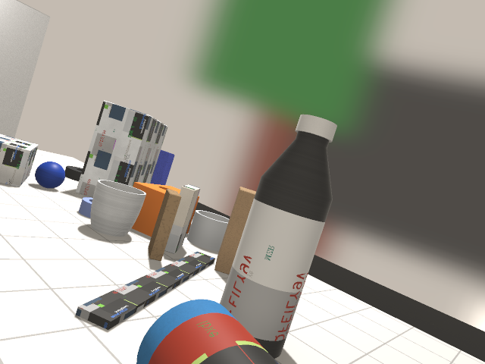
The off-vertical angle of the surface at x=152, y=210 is 0 degrees.
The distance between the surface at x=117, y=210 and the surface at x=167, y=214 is 7 cm.
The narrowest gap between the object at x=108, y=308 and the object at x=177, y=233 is 2 cm.
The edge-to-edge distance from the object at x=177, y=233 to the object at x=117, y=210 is 4 cm.
